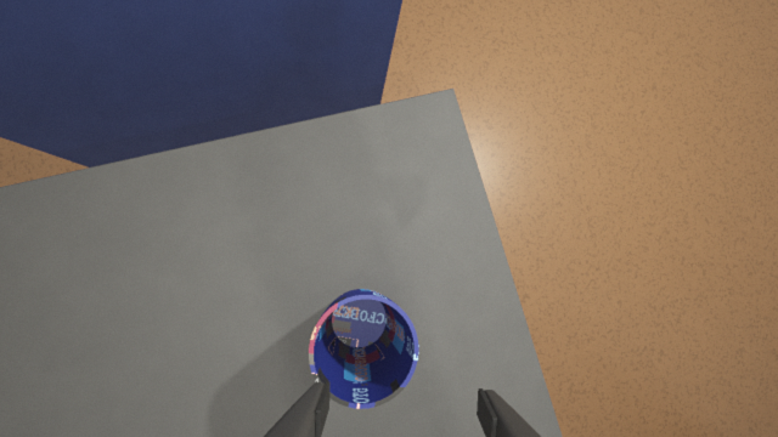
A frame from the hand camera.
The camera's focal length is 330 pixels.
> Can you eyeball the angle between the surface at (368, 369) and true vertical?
4 deg.
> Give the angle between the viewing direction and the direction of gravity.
10 deg.
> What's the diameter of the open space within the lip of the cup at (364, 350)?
8.7 centimetres.
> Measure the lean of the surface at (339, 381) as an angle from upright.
2 deg.
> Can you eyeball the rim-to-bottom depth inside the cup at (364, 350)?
13.9 centimetres.
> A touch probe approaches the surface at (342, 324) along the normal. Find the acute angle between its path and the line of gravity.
0 deg.
